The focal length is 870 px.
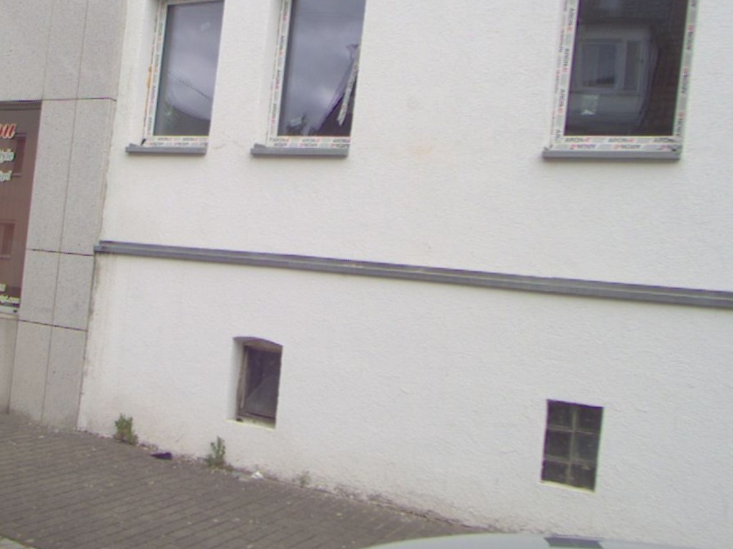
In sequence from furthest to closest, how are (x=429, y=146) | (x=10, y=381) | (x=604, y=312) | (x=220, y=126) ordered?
(x=10, y=381), (x=220, y=126), (x=429, y=146), (x=604, y=312)

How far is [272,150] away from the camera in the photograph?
689cm

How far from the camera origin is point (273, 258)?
6615 millimetres

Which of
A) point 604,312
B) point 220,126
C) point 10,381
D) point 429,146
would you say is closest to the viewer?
point 604,312

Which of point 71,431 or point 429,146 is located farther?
point 71,431

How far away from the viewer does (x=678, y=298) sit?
18.2ft

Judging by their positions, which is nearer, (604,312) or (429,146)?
(604,312)

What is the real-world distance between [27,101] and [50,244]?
1.34 metres

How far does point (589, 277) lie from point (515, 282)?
1.49ft

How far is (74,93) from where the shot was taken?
739 centimetres

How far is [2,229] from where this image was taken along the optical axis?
8227mm

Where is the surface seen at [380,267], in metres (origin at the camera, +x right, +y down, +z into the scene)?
(0.08, -0.05, 6.27)

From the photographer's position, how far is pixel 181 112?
7972mm

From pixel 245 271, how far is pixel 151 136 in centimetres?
166

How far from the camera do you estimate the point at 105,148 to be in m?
7.22

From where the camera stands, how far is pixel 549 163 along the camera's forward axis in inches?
235

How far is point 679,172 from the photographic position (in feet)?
18.6

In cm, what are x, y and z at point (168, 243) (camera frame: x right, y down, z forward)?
(-164, -24, 702)

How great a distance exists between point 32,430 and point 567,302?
447 centimetres

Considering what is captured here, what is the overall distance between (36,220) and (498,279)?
13.6 feet

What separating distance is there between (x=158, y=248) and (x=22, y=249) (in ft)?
6.15

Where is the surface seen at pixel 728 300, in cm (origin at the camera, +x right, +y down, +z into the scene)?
(207, 15, 549)

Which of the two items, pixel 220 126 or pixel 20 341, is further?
pixel 20 341
